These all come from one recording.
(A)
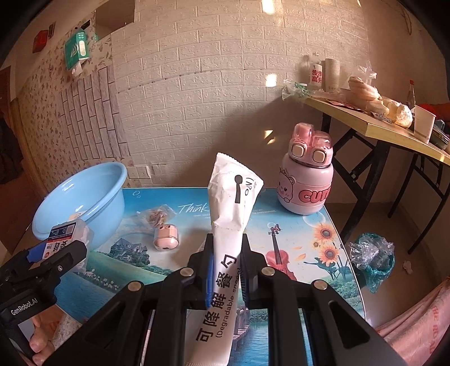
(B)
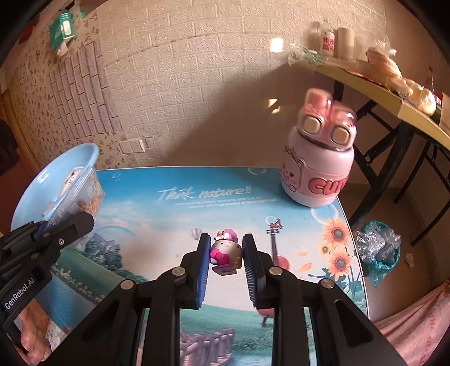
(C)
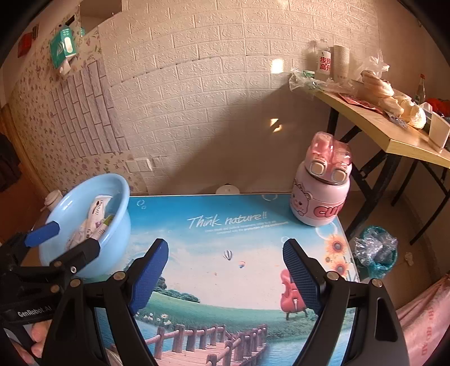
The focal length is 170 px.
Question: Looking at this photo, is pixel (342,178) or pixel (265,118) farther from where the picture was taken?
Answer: pixel (265,118)

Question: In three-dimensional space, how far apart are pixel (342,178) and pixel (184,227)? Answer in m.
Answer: 0.289

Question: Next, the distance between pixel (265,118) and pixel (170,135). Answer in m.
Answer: 0.483

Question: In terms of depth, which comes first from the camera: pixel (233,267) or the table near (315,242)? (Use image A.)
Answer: pixel (233,267)

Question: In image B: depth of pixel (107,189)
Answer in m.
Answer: 0.299

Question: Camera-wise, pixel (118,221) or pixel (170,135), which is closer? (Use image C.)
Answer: pixel (118,221)

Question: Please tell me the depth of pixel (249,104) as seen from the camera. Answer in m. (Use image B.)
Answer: 0.682

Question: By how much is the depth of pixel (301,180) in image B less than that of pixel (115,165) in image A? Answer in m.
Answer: 0.124

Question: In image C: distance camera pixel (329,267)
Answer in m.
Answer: 0.231

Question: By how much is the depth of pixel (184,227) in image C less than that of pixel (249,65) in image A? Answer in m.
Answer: 0.285

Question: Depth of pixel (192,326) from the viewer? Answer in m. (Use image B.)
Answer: 0.138

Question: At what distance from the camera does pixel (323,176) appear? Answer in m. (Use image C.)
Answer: 0.227

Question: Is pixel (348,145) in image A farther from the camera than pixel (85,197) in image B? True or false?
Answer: true

